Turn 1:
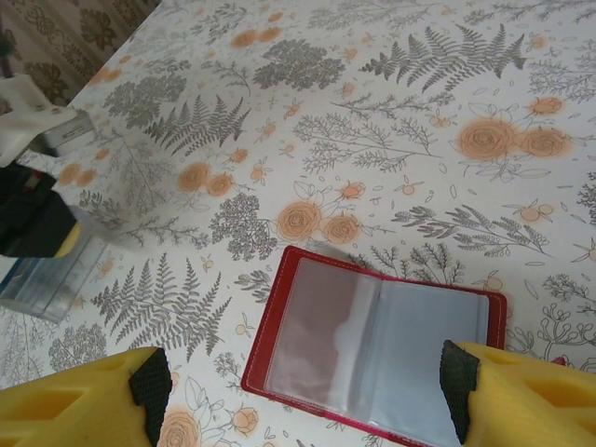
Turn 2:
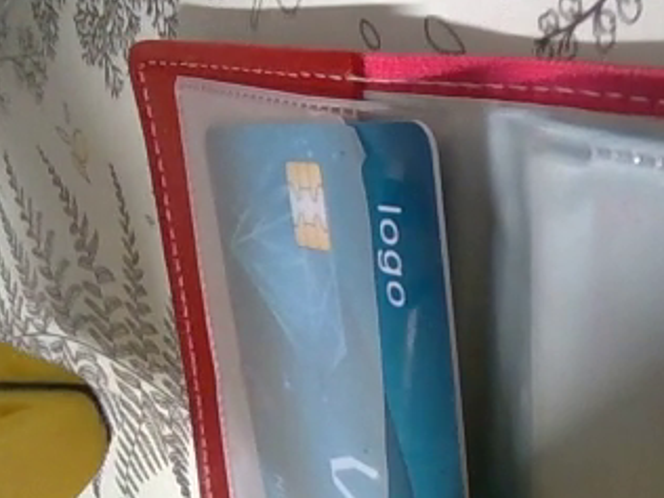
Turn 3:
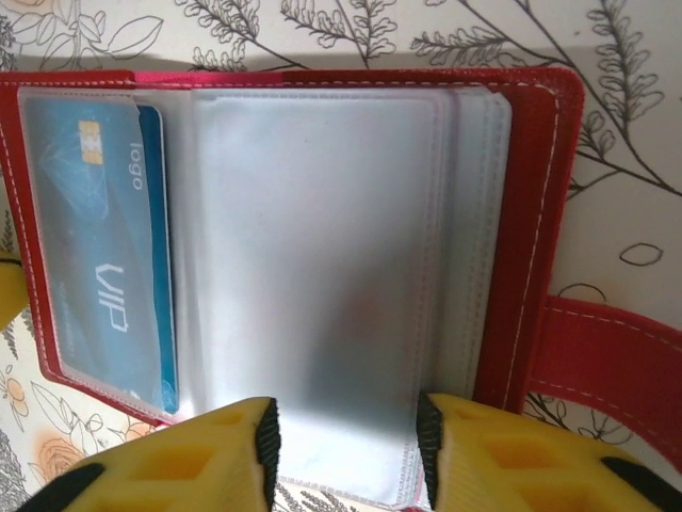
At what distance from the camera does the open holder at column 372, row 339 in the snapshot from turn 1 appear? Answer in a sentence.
I'd say 0.250 m.
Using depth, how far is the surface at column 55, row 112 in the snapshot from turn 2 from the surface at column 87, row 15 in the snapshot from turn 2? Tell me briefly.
Roughly 0.034 m.
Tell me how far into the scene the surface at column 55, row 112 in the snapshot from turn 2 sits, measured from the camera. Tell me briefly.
0.199 m.
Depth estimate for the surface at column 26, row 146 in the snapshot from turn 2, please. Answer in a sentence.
The camera is 0.222 m from the surface at column 26, row 146 in the snapshot from turn 2.
